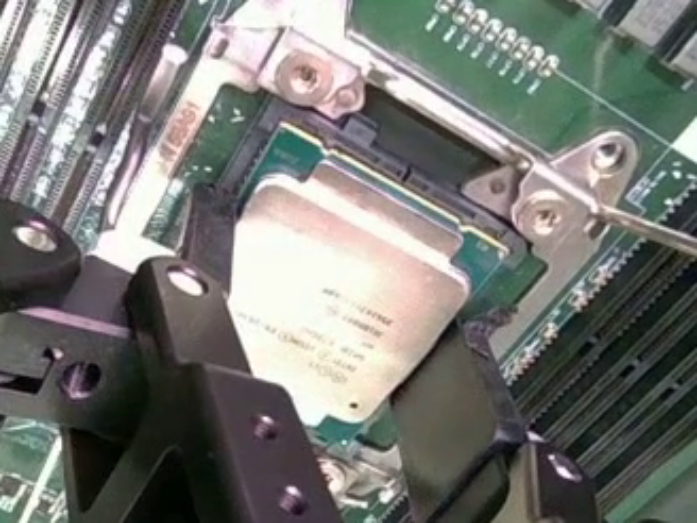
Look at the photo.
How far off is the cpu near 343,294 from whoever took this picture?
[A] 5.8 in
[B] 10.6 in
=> [A] 5.8 in
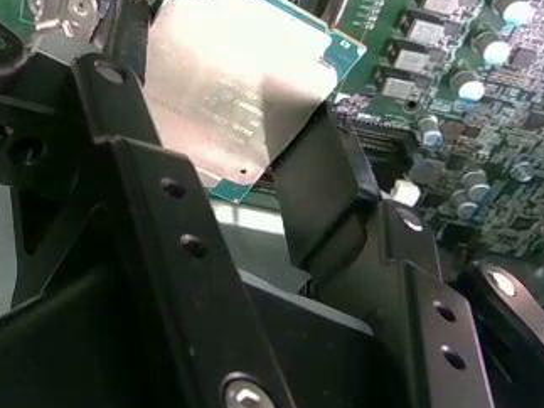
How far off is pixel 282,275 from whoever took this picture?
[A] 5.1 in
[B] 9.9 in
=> [B] 9.9 in
